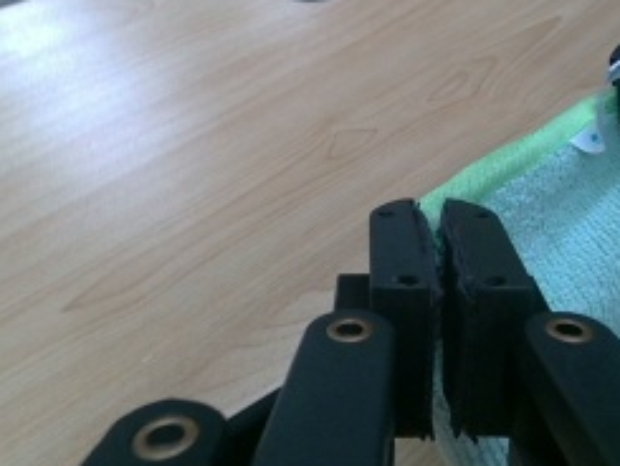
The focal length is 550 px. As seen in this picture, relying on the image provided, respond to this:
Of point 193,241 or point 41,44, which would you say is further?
point 41,44

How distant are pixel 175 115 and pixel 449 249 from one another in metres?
0.215

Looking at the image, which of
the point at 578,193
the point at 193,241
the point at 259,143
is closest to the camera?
the point at 578,193

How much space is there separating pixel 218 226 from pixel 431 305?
0.537ft

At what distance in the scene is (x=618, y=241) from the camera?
4.92 inches

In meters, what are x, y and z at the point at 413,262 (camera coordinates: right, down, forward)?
(0.017, 0.005, 0.087)

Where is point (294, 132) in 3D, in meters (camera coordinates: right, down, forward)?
(-0.006, -0.048, 0.270)

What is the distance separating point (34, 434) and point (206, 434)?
14.7 cm

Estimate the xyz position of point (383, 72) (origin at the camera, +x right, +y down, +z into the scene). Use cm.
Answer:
(4.1, -8.8, 30.1)

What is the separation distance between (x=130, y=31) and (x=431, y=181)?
0.196m

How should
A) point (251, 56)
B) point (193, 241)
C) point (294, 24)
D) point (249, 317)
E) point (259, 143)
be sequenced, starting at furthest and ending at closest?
point (294, 24) → point (251, 56) → point (259, 143) → point (193, 241) → point (249, 317)

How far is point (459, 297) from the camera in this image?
0.081 meters

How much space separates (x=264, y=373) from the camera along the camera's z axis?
7.53 inches

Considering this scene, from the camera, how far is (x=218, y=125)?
0.901ft

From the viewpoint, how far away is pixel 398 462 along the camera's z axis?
0.169 meters

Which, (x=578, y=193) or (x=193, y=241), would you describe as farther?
(x=193, y=241)

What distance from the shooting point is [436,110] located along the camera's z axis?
28.0cm

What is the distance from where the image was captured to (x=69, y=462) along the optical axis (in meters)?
0.176

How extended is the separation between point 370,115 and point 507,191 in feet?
0.576

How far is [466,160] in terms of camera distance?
0.256 meters

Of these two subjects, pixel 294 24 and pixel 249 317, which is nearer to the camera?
pixel 249 317

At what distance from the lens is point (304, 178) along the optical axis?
0.823ft

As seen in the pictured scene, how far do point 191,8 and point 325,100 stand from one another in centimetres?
11.5
